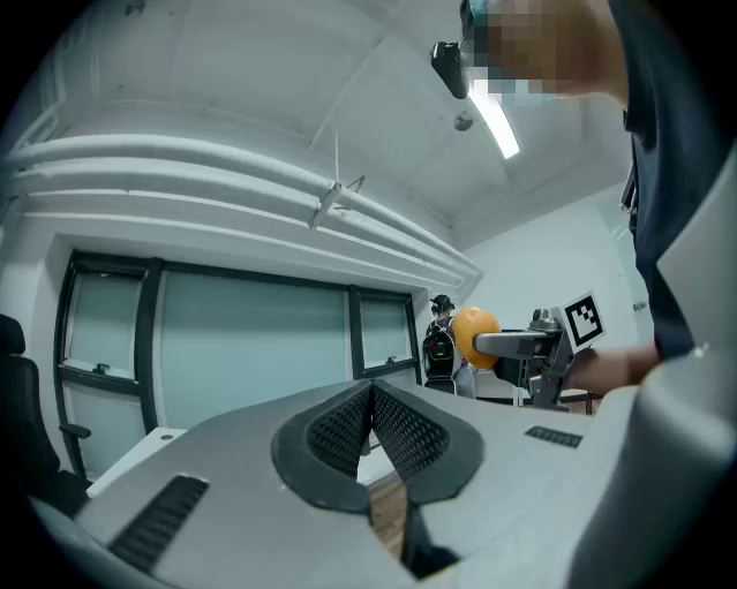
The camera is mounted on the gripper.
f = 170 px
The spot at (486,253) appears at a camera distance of 2.53 m.
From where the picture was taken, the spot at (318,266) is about 1.40 m away.
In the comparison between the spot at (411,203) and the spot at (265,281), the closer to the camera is the spot at (265,281).
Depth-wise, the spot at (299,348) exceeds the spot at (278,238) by 0.22 m.
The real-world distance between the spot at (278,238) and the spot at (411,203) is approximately 2.04 m.
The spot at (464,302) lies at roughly 2.80 m from the camera.
